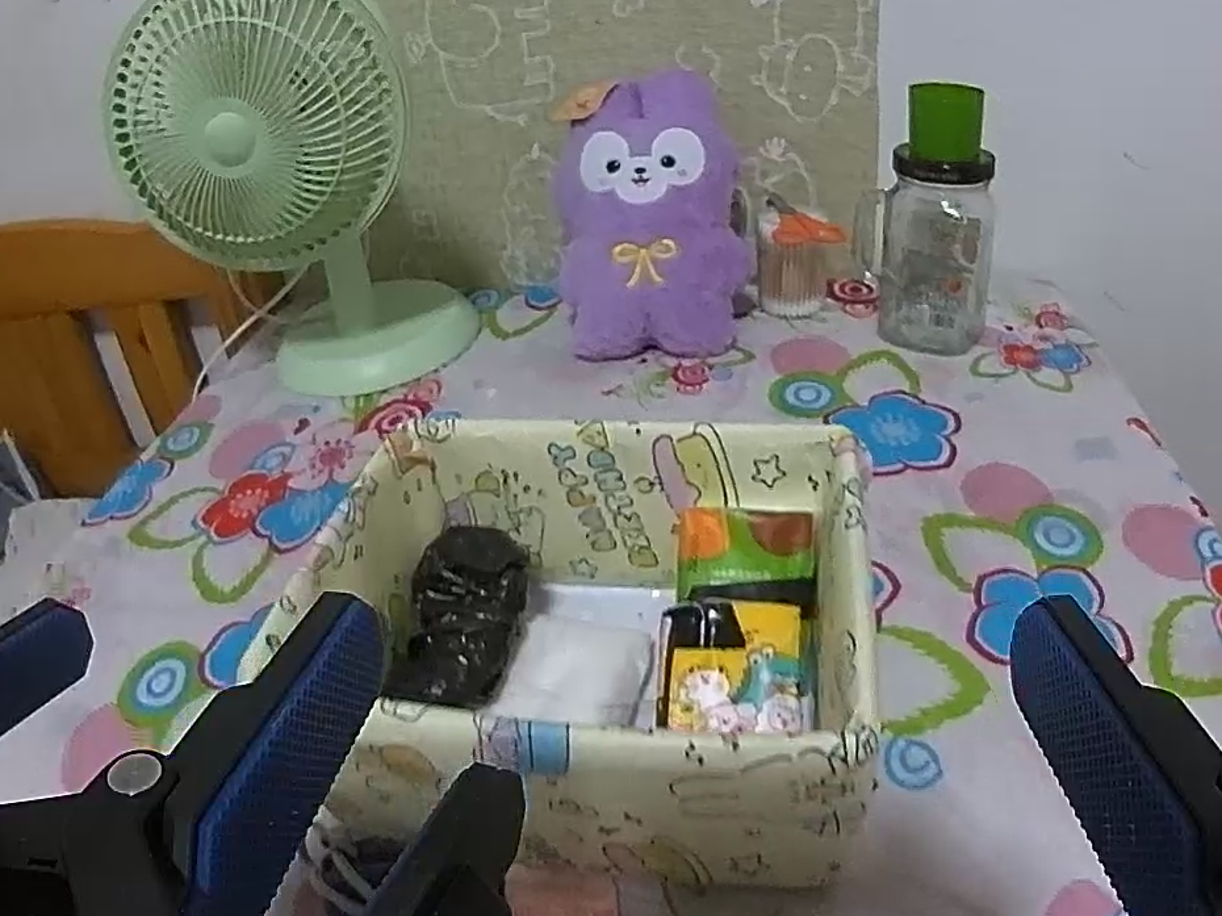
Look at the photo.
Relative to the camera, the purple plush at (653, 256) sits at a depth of 21.8 inches.
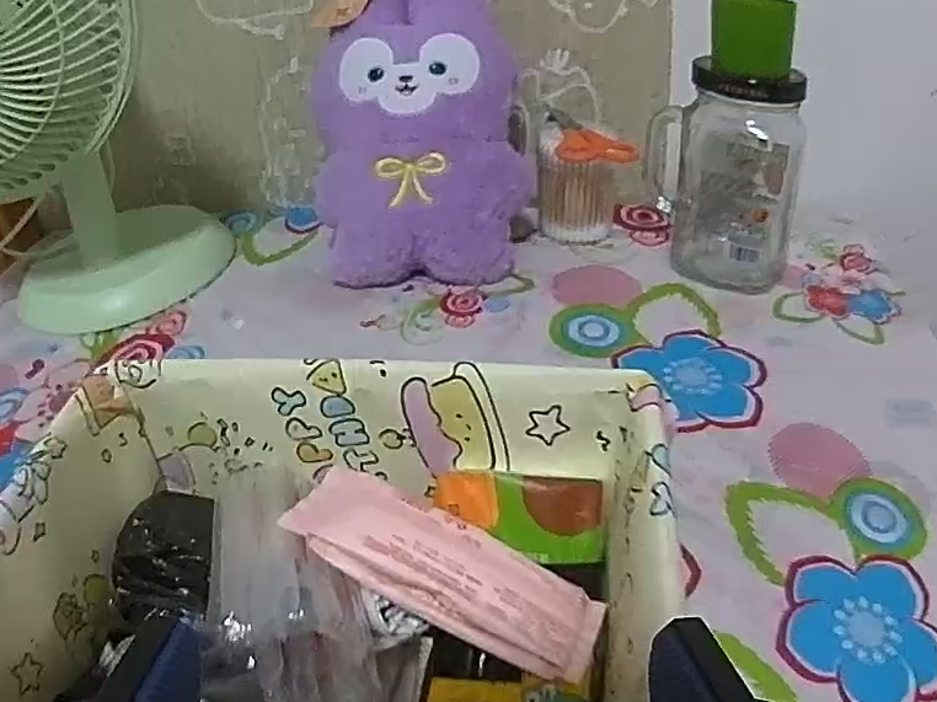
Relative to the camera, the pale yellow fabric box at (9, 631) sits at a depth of 7.8 inches.
